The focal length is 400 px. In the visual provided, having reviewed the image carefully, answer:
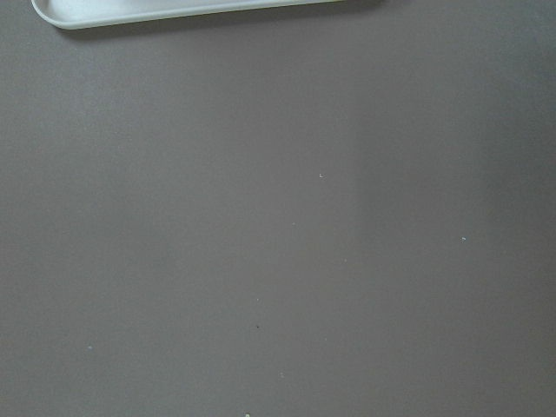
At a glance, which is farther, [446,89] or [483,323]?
[446,89]

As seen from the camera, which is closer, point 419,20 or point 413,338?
point 413,338

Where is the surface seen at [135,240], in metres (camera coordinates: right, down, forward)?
(-0.109, 0.022, 0.308)

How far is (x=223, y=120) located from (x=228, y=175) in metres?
0.04

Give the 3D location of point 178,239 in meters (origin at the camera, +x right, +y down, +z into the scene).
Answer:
(-0.076, 0.022, 0.307)

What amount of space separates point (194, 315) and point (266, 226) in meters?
0.09

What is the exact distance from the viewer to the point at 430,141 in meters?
0.31

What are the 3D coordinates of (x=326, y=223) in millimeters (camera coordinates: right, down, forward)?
(36, 10, 304)

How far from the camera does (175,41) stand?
1.074 ft

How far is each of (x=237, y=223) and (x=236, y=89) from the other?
107mm

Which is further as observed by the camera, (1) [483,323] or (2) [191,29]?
(2) [191,29]

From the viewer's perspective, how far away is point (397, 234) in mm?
301

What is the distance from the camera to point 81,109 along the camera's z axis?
0.32 meters

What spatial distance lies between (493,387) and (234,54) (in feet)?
1.04

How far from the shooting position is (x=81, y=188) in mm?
315

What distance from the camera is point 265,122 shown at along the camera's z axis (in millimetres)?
316

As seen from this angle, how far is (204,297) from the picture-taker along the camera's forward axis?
0.987ft

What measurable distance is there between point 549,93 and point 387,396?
0.26 meters

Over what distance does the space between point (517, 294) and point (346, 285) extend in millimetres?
124

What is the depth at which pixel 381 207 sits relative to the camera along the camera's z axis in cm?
30.4

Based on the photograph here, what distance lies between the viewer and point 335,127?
0.31m
